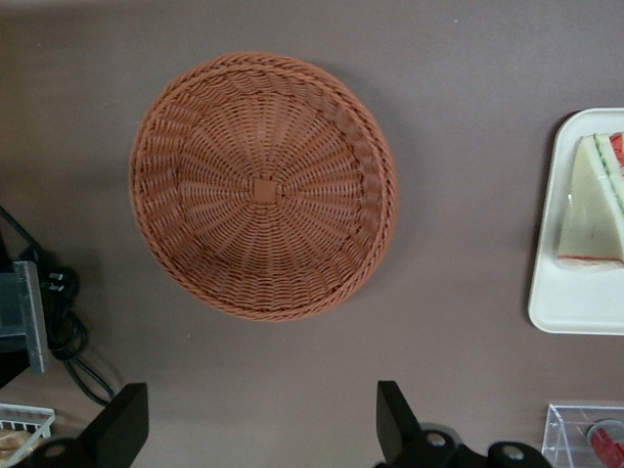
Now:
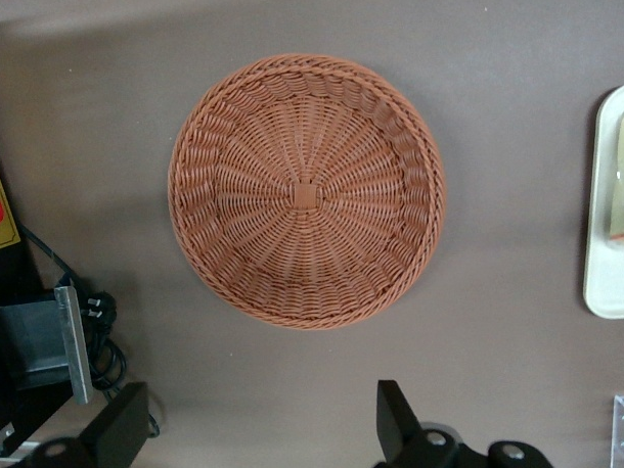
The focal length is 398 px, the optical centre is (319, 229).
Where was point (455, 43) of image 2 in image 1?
[423, 52]
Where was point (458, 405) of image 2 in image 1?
hidden
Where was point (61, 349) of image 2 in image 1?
[19, 320]
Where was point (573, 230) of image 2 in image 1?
[524, 246]
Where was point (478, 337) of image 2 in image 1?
[425, 340]
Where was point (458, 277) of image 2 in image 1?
[410, 281]
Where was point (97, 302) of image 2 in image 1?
[59, 277]
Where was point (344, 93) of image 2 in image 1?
[307, 94]
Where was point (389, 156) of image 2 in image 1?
[349, 160]
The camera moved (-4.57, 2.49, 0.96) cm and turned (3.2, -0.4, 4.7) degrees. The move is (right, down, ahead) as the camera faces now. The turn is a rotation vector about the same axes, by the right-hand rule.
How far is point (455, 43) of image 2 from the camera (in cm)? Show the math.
Same point in image 1: (423, 52)
Lens distortion: small
With the camera's turn undone = (423, 52) rotated by (-3.2, 0.4, -4.7) degrees = (410, 70)
Shift in x = 410 - 455 = -45 px
Pixels from centre = 410 - 319 = 91 px
Depth = (focal length * move right - pixels from centre * move ahead) / shift = (398 * (-4.57) - 91 * 0.96) / (-45) = (-1818.86 - 87.36) / (-45) = -1906.22 / (-45) = 42.4 cm
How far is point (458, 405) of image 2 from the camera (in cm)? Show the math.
Same point in image 1: hidden, so can't triangulate
Estimated depth ≈ 52.8 cm
